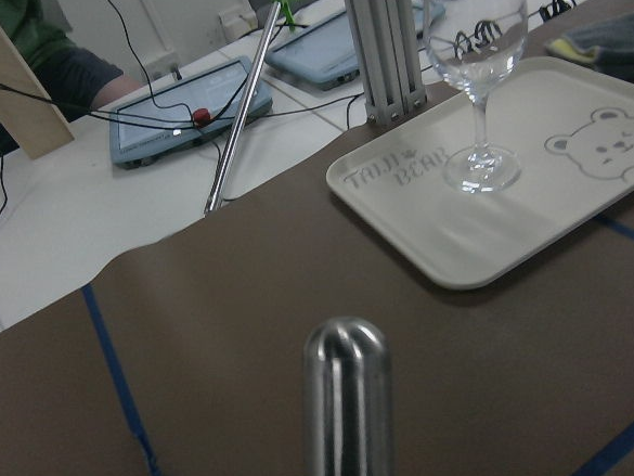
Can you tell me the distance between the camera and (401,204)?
481 mm

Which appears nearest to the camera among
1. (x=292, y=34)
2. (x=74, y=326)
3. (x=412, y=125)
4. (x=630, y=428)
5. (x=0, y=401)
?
(x=630, y=428)

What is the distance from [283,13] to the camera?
1.13 m

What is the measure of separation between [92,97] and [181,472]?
1.09m

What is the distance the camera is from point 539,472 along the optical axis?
293 millimetres

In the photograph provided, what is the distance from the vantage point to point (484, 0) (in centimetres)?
35.2

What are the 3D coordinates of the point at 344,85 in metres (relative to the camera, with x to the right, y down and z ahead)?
(0.048, -0.272, 0.899)

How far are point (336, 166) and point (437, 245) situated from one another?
0.16m

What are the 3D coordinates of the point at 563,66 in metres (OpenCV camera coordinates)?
(0.273, -0.190, 0.562)

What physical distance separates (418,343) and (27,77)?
895 mm

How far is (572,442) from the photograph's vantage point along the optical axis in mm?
300

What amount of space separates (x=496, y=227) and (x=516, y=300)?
3.03 inches

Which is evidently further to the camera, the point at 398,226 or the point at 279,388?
the point at 398,226

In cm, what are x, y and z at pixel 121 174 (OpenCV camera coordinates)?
(-33.5, -11.0, 86.4)

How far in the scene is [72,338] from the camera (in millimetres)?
466

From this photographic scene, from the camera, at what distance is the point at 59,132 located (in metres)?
0.99

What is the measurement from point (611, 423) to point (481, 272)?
0.14 metres

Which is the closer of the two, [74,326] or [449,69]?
[449,69]

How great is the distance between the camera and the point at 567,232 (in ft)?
1.32

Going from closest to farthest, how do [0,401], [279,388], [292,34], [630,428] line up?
[630,428]
[279,388]
[0,401]
[292,34]

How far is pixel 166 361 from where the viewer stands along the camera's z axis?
419 mm

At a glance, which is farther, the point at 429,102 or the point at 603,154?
the point at 429,102

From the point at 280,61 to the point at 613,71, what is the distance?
62.6cm
